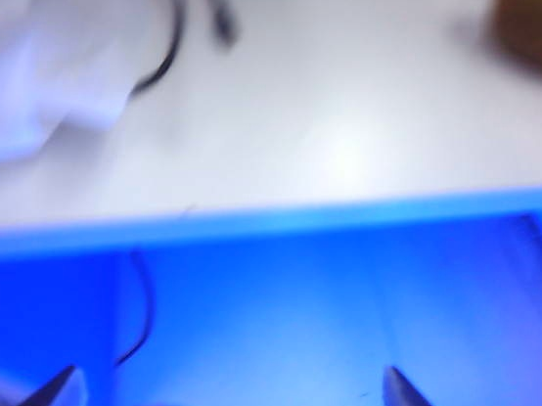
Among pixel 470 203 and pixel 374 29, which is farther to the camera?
pixel 374 29

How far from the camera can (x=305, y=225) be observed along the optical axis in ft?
0.650

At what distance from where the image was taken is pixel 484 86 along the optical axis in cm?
25.6

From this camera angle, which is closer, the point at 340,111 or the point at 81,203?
the point at 81,203

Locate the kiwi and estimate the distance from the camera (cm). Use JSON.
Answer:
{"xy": [538, 13], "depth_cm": 24.2}

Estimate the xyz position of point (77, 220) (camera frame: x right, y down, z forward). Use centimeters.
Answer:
(-8.1, 0.7, 18.7)

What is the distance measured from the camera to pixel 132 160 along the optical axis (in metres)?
0.206

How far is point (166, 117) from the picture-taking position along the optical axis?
0.222m

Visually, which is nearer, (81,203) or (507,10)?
(81,203)

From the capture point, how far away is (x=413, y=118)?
9.33 inches

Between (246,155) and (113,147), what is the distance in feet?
0.203

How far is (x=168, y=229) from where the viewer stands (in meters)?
0.189

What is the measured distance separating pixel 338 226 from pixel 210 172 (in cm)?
6.4

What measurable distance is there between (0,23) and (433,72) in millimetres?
240

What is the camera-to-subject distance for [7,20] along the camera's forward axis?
23.7 centimetres

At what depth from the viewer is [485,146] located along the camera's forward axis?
0.231 m

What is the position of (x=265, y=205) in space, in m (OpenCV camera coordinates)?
(-0.002, 0.001, 0.200)

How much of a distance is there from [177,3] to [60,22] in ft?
0.225
